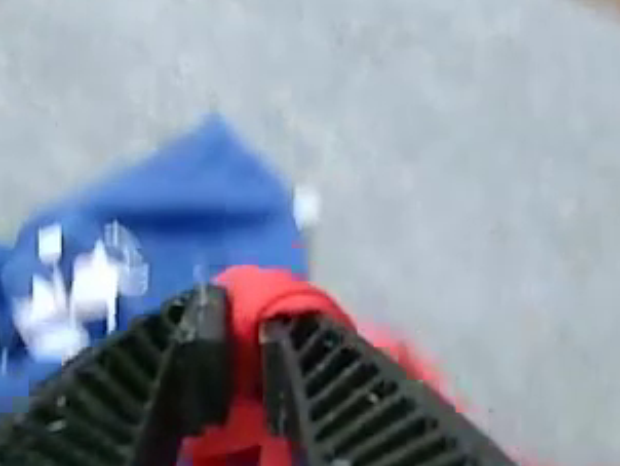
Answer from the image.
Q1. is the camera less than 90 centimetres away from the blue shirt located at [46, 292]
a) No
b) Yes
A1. b)

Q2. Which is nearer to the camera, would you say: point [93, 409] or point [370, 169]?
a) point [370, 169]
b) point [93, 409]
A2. b)

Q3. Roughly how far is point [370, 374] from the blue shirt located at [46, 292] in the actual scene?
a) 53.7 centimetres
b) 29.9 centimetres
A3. b)

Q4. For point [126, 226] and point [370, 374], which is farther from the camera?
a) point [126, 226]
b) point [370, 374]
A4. a)

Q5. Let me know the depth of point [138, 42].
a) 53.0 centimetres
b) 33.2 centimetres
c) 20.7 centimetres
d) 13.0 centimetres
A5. a)

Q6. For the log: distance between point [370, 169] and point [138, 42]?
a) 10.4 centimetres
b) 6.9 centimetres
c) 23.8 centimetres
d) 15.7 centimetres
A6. d)

